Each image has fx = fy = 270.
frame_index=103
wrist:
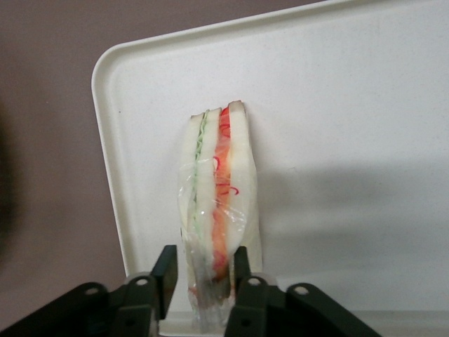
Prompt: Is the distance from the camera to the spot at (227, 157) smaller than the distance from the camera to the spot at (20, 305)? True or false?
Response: true

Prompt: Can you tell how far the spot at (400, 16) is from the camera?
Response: 0.197 metres

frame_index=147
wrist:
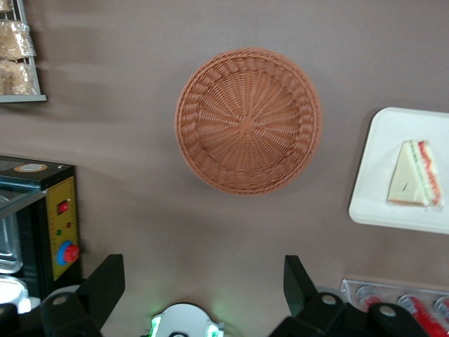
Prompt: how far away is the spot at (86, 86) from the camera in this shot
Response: 0.600 metres

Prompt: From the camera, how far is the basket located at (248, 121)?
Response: 0.579 metres

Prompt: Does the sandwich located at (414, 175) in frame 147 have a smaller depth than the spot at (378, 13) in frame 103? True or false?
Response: false

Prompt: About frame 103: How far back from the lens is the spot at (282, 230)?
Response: 0.234 metres

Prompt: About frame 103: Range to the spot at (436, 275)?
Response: 0.218 metres

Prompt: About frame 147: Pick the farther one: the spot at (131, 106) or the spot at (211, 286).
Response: the spot at (211, 286)

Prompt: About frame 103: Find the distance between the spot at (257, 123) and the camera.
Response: 0.225 metres

